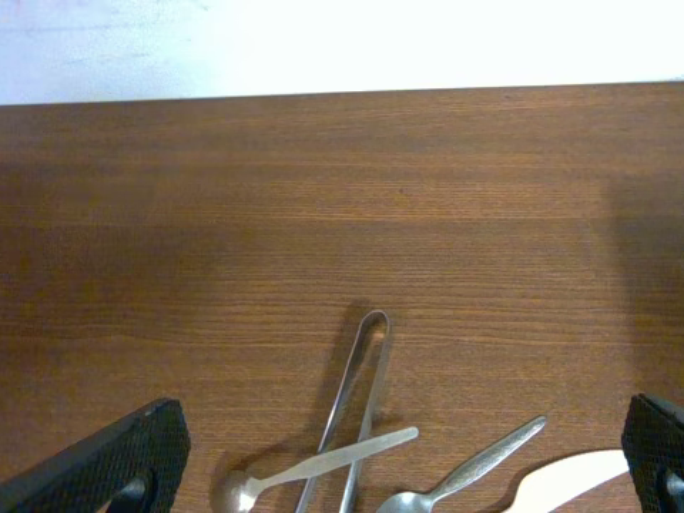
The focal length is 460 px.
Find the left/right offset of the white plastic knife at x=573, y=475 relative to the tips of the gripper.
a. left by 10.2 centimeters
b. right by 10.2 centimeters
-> b. right by 10.2 centimeters
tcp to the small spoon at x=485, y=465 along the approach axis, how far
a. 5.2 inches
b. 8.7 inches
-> a. 5.2 inches
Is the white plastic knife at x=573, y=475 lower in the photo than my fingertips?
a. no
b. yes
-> b. yes
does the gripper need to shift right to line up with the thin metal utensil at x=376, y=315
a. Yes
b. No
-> b. No
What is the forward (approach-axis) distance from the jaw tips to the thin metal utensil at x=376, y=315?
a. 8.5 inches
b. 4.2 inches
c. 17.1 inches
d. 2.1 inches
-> a. 8.5 inches
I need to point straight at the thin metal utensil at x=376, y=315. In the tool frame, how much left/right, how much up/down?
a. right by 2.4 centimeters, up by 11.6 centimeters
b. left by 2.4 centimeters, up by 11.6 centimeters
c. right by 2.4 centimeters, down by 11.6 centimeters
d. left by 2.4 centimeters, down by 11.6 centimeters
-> d. left by 2.4 centimeters, down by 11.6 centimeters
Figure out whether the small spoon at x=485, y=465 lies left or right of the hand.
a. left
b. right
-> b. right
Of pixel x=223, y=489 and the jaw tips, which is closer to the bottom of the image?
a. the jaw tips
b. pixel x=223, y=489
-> b. pixel x=223, y=489
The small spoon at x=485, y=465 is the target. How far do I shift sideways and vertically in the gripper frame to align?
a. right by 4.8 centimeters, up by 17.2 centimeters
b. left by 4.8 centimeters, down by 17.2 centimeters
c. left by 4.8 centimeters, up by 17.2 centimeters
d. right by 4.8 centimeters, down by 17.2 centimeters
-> d. right by 4.8 centimeters, down by 17.2 centimeters
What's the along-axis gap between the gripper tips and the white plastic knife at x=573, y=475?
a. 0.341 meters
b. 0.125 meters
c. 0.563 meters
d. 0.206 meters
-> b. 0.125 meters
